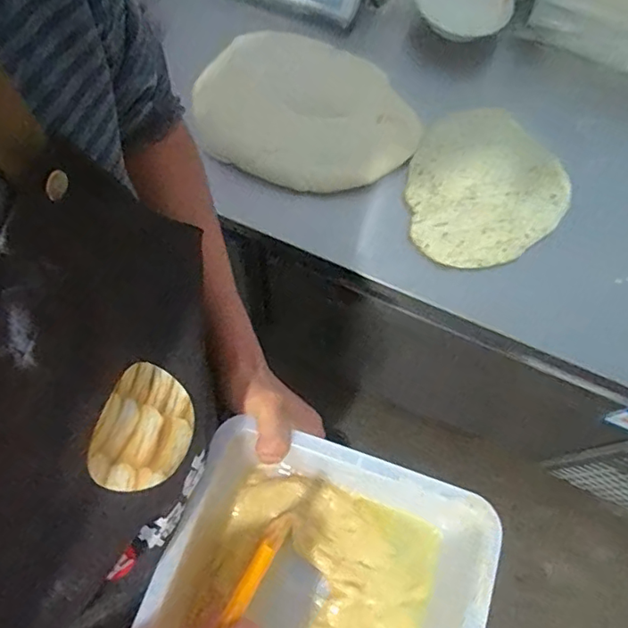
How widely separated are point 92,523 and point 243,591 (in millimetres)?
114

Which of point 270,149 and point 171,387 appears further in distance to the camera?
point 270,149

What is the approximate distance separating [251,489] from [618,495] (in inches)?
44.05

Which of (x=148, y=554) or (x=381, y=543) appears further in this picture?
(x=381, y=543)

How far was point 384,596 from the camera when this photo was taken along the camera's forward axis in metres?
0.467

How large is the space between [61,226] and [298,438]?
25.5cm

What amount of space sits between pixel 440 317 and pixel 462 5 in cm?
57.8

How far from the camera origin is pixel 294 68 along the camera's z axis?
0.922m

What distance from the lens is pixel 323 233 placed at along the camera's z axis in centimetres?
83.9

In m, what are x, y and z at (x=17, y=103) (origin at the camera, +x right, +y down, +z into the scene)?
(-0.130, -0.092, 0.238)

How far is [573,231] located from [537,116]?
0.861 ft

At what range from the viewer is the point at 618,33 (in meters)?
0.937

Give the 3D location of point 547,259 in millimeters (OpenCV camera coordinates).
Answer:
(374, -88, 871)

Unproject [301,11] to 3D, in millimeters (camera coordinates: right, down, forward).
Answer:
(-24, -563, 1012)

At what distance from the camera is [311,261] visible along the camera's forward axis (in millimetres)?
847

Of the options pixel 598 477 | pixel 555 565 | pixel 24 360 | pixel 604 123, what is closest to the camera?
pixel 24 360

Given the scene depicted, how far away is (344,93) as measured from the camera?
89.8 centimetres

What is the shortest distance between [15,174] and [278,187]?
65.4 centimetres

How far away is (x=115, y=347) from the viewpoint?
0.314 m

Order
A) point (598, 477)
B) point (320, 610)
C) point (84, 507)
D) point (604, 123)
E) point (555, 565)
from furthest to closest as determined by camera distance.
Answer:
point (555, 565)
point (598, 477)
point (604, 123)
point (320, 610)
point (84, 507)

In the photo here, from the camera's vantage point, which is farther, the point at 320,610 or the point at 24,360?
the point at 320,610

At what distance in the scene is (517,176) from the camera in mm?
865

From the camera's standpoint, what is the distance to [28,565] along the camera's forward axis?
0.923 ft
